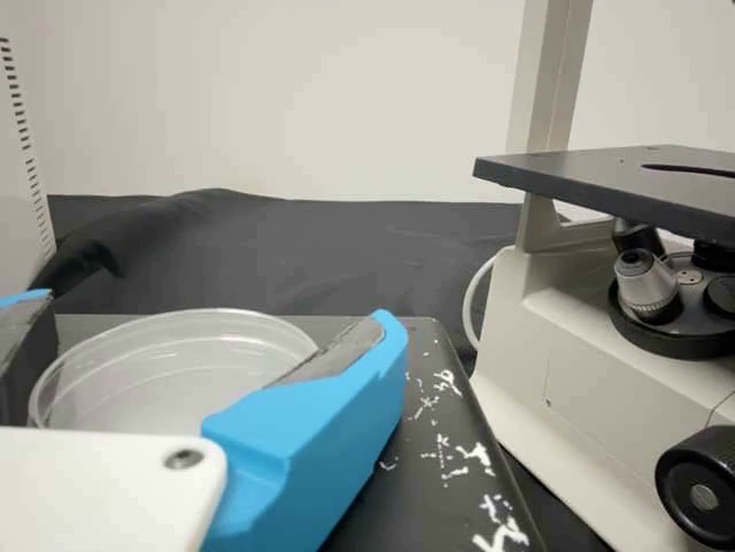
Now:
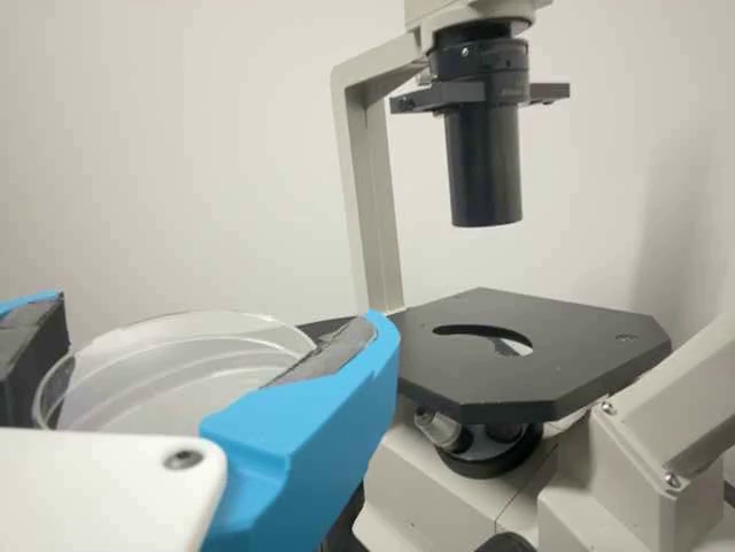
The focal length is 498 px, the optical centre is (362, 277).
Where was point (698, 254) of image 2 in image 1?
out of view
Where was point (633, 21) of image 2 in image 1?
out of view
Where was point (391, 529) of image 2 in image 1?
[513, 403]
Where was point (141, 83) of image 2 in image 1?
out of view
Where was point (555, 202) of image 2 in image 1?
out of view
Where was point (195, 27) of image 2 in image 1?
out of view
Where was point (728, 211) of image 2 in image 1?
out of view
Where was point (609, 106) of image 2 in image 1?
out of view
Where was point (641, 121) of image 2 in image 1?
out of view
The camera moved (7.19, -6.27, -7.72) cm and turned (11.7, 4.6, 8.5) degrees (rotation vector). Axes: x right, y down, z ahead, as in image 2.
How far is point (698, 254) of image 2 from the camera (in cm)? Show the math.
In image 1: out of view, so can't triangulate
Estimated depth ≈ 48.3 cm
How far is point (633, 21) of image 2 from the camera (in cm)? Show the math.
In image 1: out of view, so can't triangulate
Estimated depth ≈ 44.0 cm
